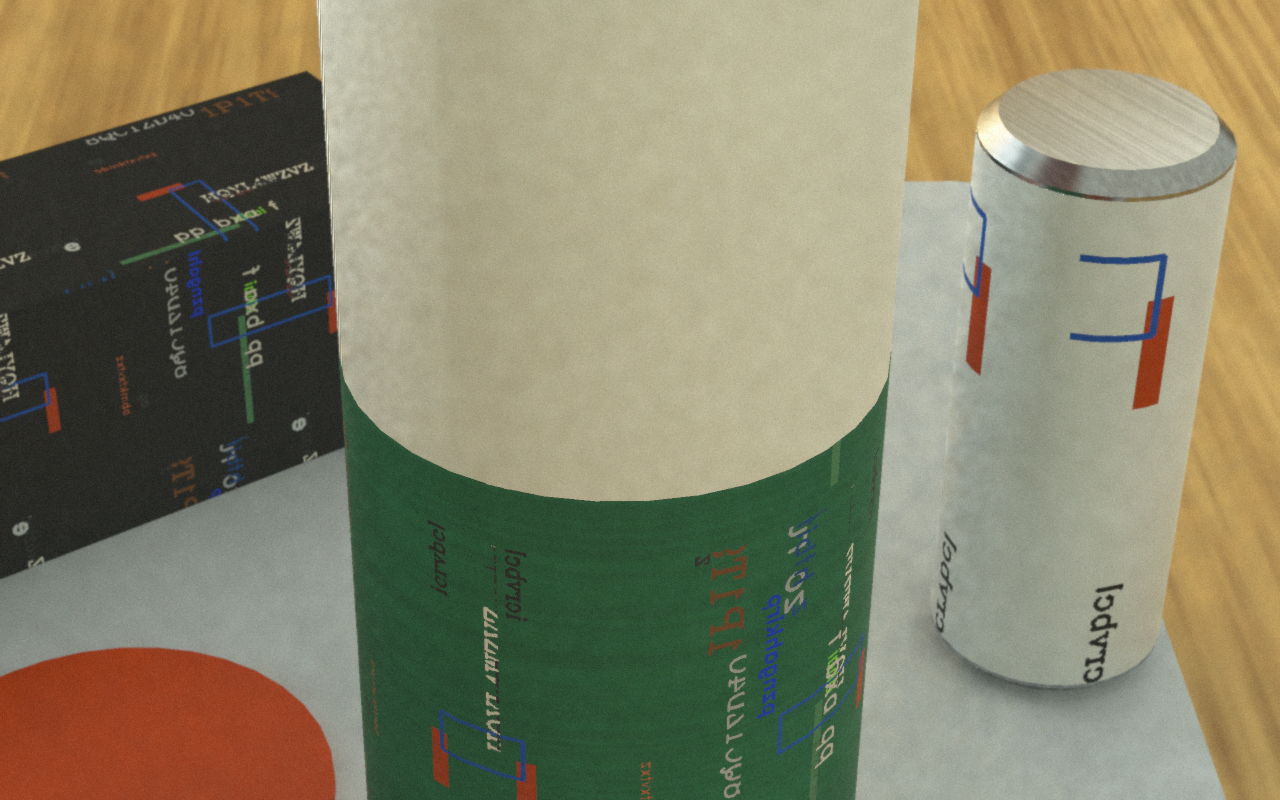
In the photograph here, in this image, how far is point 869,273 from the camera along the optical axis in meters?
0.369

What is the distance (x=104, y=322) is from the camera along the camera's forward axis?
58.3cm

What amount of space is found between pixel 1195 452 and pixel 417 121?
1.181ft

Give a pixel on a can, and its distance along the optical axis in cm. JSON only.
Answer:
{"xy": [1076, 372], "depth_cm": 51.9}

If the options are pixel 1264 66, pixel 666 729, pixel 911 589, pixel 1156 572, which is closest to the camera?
pixel 666 729

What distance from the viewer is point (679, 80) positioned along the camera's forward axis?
329 millimetres

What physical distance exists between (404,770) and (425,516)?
0.057 meters

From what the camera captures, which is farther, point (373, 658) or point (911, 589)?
point (911, 589)

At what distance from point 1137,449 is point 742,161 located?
0.217 m

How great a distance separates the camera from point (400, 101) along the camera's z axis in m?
0.343

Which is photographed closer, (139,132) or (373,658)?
(373,658)

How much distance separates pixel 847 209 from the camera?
0.356 meters

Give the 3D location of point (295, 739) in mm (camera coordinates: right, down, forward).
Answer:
(-75, 74, 548)

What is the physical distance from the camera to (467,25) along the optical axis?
0.329 meters

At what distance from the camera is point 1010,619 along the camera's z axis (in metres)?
0.558

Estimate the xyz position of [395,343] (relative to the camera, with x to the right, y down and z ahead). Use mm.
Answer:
(-36, -8, 368)

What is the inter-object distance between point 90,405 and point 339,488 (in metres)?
0.071

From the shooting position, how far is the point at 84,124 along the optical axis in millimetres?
797
